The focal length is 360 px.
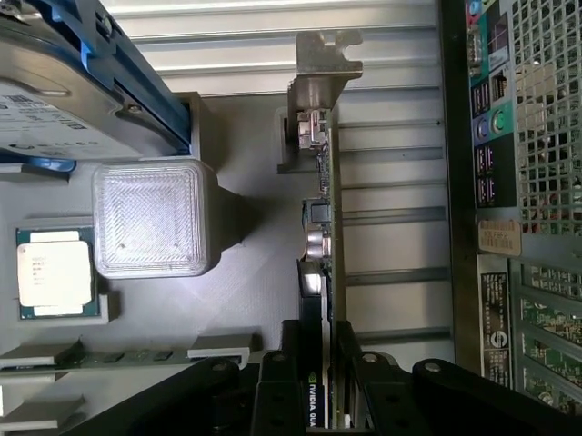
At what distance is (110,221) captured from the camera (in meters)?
0.086

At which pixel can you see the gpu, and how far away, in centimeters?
(320, 228), 15.5 centimeters

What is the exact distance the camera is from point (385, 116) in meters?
0.232

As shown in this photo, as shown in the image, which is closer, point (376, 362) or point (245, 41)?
point (376, 362)

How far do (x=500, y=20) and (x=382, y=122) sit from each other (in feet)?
0.261

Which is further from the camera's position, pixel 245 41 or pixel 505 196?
pixel 245 41

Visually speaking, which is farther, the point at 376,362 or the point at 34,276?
the point at 34,276

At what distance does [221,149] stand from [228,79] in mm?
47

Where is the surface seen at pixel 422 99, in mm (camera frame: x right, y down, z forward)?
(85, -80, 232)

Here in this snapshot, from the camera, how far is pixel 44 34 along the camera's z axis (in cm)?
8.6

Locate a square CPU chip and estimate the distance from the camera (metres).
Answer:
[55,273], 0.208 metres

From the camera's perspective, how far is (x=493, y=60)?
0.187 metres

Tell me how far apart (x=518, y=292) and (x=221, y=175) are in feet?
0.625

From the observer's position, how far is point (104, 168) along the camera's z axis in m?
0.086

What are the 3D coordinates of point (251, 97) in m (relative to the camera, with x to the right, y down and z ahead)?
(-0.025, -0.078, 0.225)

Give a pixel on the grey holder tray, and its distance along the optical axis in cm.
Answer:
(246,282), 22.5 cm

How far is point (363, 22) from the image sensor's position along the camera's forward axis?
0.232 metres

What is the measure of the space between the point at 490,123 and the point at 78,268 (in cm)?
24.6

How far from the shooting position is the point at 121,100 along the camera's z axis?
0.125 metres

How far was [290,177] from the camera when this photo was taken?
0.739 feet
